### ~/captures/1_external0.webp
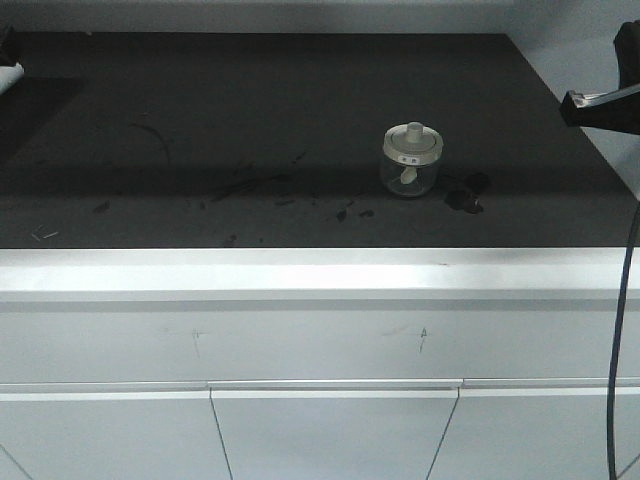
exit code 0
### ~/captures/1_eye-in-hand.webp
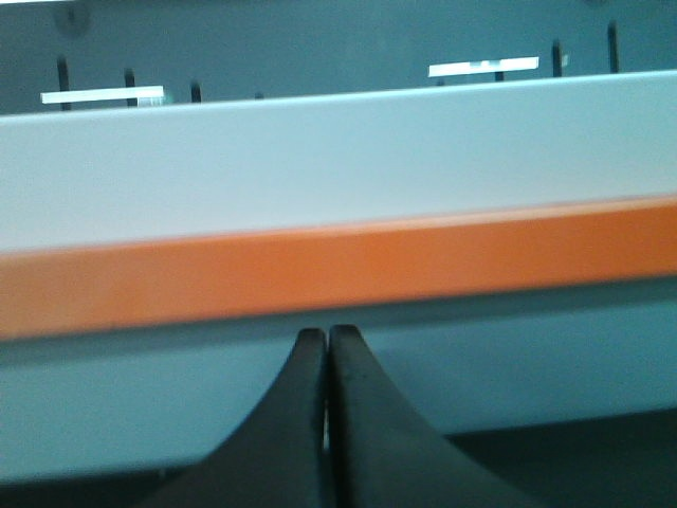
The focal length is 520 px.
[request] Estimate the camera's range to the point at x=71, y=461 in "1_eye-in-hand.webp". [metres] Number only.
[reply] 0.169
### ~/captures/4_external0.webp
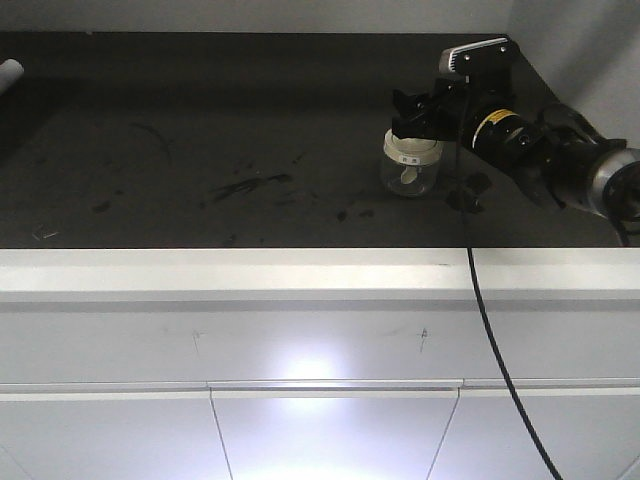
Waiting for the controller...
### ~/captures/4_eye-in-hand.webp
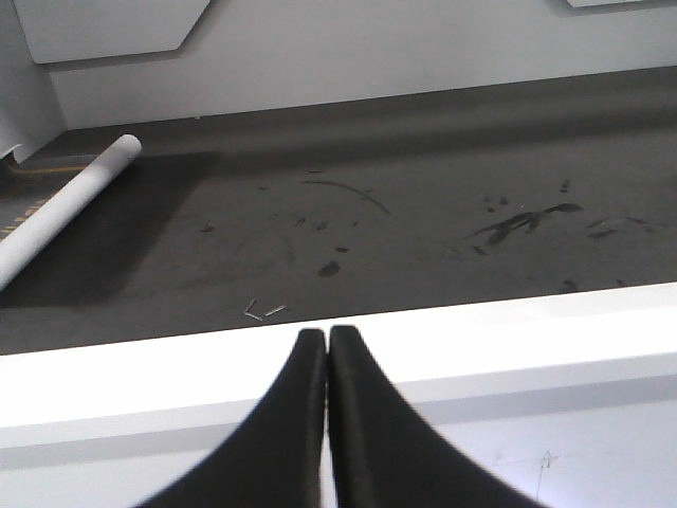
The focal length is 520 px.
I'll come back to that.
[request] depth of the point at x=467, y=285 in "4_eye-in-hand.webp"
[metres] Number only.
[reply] 0.423
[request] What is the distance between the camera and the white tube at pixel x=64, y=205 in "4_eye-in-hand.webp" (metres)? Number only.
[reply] 0.589
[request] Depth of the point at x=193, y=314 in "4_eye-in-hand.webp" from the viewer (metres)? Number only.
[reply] 0.424
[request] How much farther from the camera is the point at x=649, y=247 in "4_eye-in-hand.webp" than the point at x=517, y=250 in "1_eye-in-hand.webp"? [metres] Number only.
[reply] 0.286
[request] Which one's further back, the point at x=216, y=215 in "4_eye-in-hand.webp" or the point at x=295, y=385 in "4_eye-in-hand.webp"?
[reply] point at x=216, y=215 in "4_eye-in-hand.webp"
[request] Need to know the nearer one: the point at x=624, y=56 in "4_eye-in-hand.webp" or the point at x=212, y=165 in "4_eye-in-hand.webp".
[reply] point at x=212, y=165 in "4_eye-in-hand.webp"
